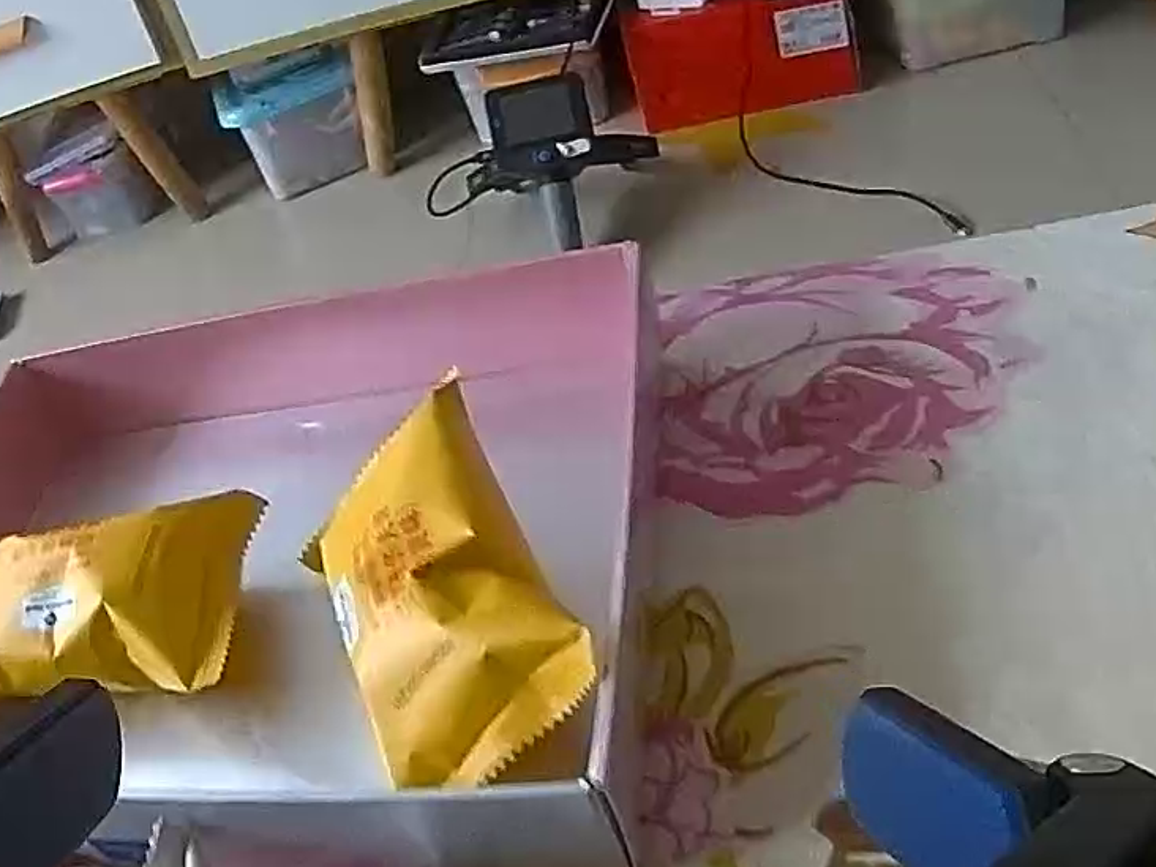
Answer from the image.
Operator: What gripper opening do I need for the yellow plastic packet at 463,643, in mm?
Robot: ~51 millimetres
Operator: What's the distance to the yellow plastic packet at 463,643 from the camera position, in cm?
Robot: ~27.0 centimetres
